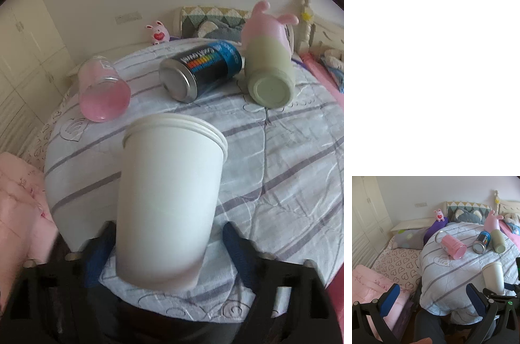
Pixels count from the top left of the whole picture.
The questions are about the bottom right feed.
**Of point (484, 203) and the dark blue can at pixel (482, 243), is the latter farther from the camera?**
No.

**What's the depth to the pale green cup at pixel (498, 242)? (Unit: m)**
0.257 metres.

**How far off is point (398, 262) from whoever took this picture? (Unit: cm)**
94.3 centimetres.

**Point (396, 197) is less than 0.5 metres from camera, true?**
No.

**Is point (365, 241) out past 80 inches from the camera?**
No.

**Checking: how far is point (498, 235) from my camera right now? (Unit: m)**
0.265 metres.

